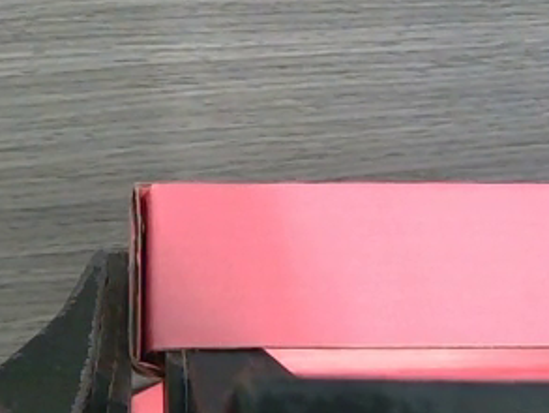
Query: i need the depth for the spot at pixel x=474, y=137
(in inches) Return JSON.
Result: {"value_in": 8.0}
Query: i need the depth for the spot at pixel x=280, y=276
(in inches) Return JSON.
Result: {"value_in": 3.9}
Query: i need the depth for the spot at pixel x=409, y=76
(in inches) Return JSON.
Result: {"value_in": 7.9}
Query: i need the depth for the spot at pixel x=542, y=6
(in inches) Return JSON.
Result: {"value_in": 8.5}
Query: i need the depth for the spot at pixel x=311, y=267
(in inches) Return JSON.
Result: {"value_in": 3.9}
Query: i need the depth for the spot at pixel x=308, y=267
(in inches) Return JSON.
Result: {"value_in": 3.9}
